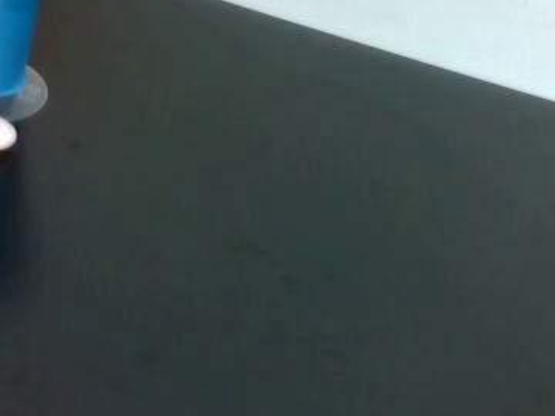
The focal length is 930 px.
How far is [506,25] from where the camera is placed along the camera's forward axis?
0.580 metres

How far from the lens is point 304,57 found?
56.1 cm

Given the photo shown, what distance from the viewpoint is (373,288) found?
43.0cm

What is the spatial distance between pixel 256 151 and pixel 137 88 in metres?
0.072

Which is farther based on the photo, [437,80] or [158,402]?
[437,80]

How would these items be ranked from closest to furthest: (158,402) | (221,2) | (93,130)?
1. (158,402)
2. (93,130)
3. (221,2)

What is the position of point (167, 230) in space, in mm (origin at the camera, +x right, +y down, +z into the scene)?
(-50, 10, 424)

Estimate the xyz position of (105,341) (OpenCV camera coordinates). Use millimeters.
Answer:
(-67, 52, 370)

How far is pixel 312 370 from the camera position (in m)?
0.385

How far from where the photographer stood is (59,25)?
1.708ft

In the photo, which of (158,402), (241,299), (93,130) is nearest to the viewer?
(158,402)

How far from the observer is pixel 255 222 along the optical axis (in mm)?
443

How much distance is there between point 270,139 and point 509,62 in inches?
7.56

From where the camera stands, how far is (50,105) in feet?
1.532

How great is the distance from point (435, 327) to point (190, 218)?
0.123 meters

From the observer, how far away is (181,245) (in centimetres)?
41.8

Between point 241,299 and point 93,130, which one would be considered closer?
point 241,299

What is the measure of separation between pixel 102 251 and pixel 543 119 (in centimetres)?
30.7

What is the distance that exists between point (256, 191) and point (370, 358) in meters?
0.107

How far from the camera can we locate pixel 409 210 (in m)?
0.480

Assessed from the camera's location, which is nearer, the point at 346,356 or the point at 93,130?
the point at 346,356

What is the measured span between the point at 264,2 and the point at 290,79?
0.080 meters

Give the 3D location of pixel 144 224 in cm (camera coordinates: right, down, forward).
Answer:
(-6.0, 0.7, 42.3)
